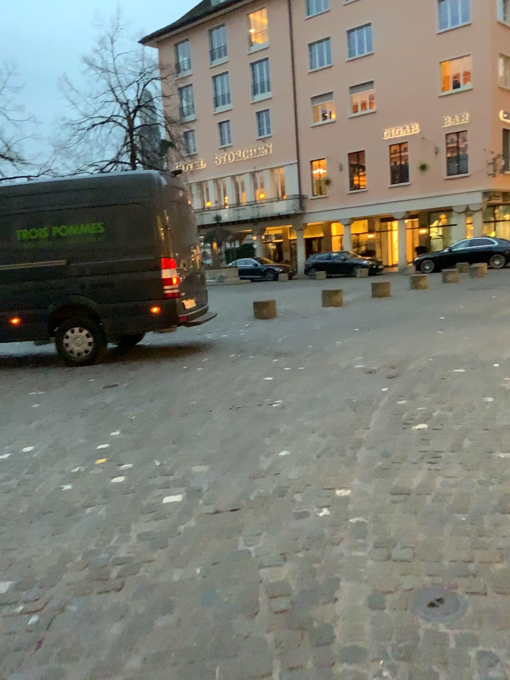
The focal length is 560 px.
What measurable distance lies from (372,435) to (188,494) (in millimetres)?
1459

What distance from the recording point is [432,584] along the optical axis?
220cm

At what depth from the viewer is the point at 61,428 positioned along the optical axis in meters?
4.86

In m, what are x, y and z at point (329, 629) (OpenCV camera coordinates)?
(0.27, 1.05, 1.99)

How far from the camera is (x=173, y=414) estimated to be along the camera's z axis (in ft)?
16.4

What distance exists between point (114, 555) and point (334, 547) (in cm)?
104

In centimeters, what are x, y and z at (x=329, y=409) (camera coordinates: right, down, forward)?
(64, 65, 478)

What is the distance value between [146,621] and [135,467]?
172 cm

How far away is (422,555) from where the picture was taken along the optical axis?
7.94 feet

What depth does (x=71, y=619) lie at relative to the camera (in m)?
2.19

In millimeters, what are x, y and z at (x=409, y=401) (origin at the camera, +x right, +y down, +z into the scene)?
(1326, 586, 4812)

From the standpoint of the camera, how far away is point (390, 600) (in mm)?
2131

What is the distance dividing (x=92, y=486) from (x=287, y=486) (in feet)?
4.05

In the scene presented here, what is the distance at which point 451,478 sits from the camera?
3205 mm

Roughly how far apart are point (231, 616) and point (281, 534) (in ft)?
2.13

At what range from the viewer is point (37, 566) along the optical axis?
8.64 feet

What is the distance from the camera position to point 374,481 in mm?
3262
